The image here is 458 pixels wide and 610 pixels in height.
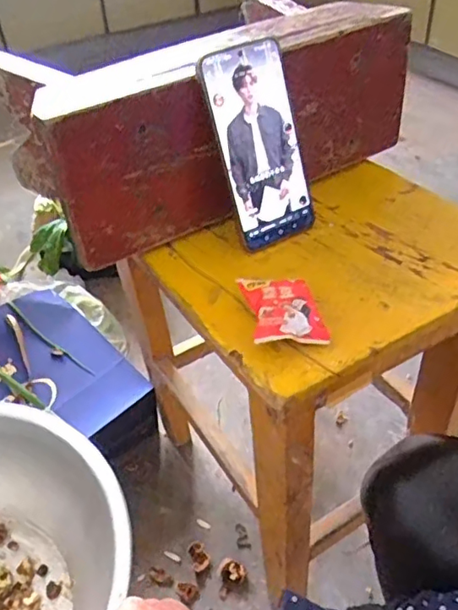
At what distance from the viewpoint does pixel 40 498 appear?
611 millimetres

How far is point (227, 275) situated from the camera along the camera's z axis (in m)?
0.463

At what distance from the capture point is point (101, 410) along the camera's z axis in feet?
2.756

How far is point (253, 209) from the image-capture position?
0.476 metres

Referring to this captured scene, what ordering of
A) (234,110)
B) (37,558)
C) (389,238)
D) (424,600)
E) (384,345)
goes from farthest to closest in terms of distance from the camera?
(37,558)
(389,238)
(234,110)
(384,345)
(424,600)

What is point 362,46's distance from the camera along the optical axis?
52.4 centimetres

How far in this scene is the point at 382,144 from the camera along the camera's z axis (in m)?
0.640

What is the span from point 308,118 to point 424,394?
0.312 meters

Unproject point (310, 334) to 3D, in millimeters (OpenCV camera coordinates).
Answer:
(57, 21, 396)

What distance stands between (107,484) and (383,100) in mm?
480

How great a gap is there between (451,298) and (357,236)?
0.109 meters

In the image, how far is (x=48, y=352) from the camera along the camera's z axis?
0.871 meters

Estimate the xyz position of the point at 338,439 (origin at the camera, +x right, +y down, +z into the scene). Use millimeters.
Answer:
(179, 221, 927)

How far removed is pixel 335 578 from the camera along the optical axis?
754 millimetres

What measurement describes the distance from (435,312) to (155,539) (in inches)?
22.25

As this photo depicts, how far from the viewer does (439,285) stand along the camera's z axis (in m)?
0.447

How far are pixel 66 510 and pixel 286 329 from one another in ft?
1.156

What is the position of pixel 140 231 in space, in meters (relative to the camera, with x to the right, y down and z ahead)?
(-0.076, -0.063, 0.479)

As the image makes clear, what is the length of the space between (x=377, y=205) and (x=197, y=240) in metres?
0.179

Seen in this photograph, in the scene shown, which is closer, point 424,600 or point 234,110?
point 424,600

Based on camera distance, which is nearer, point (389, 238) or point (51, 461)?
point (389, 238)

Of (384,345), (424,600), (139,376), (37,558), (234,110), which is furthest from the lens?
(139,376)
